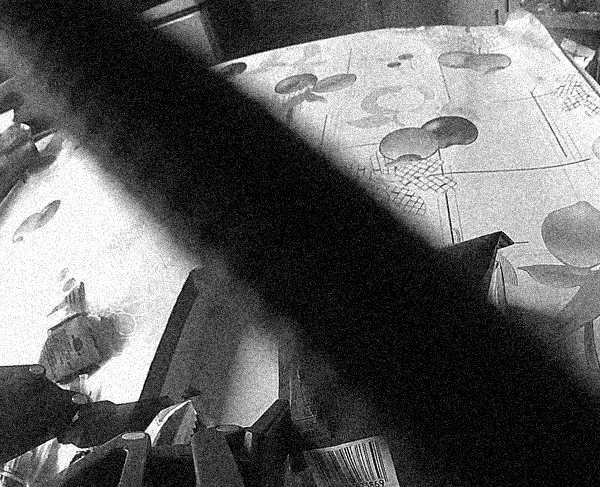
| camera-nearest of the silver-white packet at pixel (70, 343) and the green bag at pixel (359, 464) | green bag |
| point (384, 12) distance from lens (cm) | 129.8 |
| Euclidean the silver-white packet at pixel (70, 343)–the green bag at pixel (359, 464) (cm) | 28.3 |
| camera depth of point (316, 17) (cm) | 127.3 |
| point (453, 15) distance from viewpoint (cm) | 125.2 |
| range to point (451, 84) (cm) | 43.1 |
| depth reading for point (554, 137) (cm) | 32.2 |
